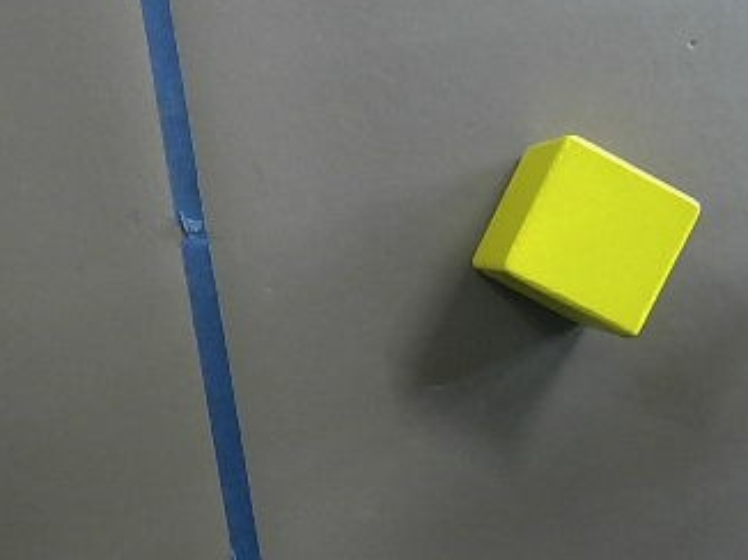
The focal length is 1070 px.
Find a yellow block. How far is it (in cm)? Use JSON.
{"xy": [588, 232], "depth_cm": 33.5}
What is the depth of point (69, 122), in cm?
37.0
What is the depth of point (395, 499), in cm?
38.2
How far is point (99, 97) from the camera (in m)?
0.371
